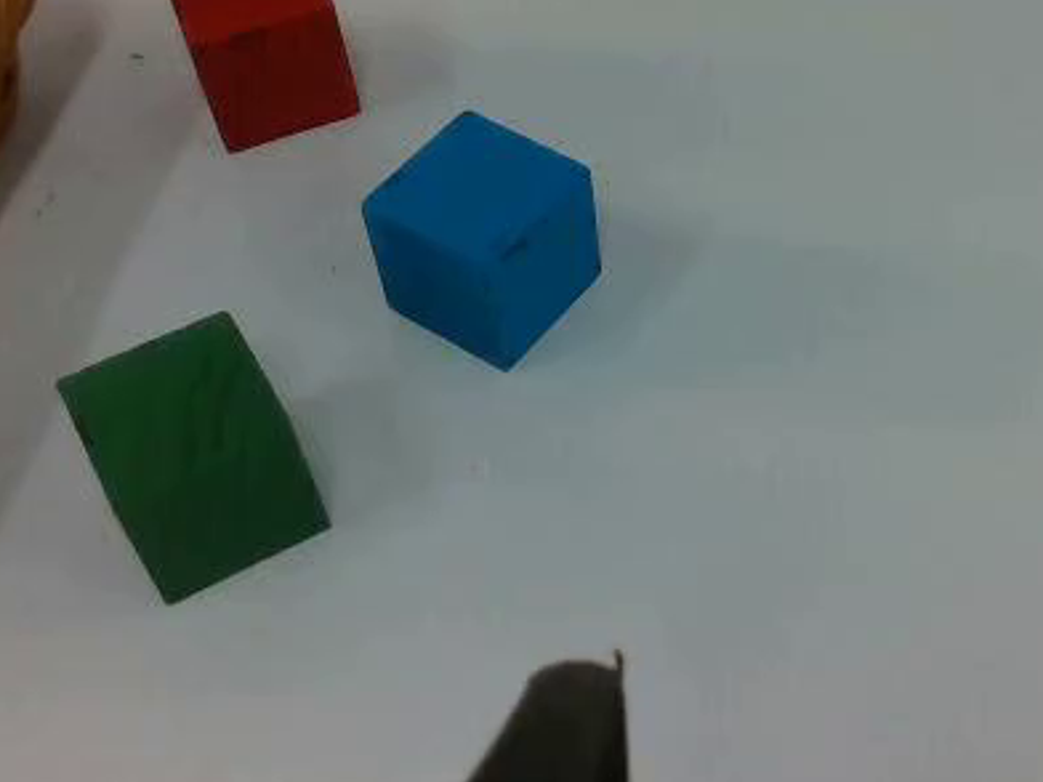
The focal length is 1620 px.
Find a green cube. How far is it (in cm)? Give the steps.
Position in the image: (195, 456)
Edges: (145, 343), (248, 568)
Span in the image = √((248 - 145)² + (568 - 343)²) = 247 px
True span ≈ 6.9 cm
Depth = focal length × true span / span in the image = 1620 × 6.9 / 247 = 45.3 cm
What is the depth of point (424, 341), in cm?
51.1
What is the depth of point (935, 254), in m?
0.53
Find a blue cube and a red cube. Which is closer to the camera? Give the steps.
Blue cube: at (488, 238), depth ≈ 47.1 cm
Red cube: at (259, 41), depth ≈ 54.1 cm
Compare the depths: 47.1 < 54.1
Closer to the camera: blue cube
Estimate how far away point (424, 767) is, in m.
0.42
